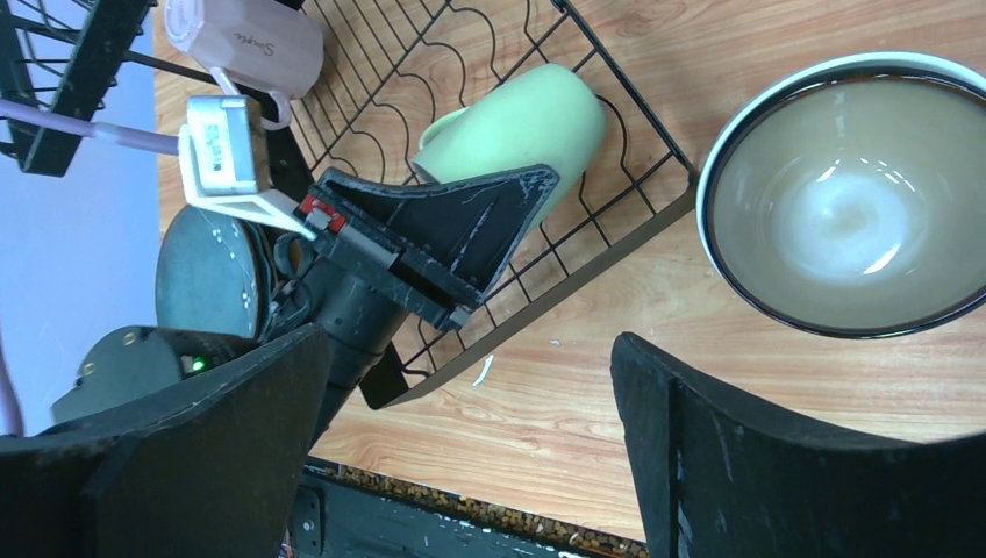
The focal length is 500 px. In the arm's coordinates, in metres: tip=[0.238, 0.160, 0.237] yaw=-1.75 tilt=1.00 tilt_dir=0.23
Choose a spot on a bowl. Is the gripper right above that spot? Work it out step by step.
Bowl: at (843, 209)
Spot straight below the gripper: (659, 303)
Gap right in the picture ≈ 0.101 m
Gap up in the picture ≈ 0.050 m
Picture right, in the arm's axes = (cos(yaw), sin(yaw)) = (cos(-1.75), sin(-1.75)) = (-0.178, -0.984)
Picture up, in the arm's axes = (-sin(yaw), cos(yaw)) = (0.984, -0.178)
Move = gap right × picture right + gap up × picture up = 0.101 × (-0.178, -0.984) + 0.050 × (0.984, -0.178) = (0.031, -0.108) m
New position = tip + move = (0.238, 0.160) + (0.031, -0.108) = (0.269, 0.052) m
Distance to move = √(0.031² + (-0.108)²) = 0.112 m
Lined up (within 0.02 m)? 0.112 ≥ 0.02, so no
